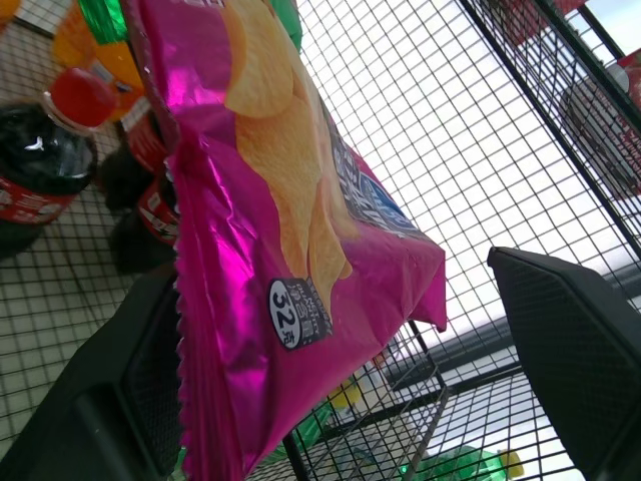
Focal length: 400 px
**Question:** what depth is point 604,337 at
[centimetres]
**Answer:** Maybe 6.3 cm.

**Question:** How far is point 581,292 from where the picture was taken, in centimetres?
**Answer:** It's 7.1 cm away.

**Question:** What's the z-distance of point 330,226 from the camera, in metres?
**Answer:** That's 0.109 m.

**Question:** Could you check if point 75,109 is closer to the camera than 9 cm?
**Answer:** no

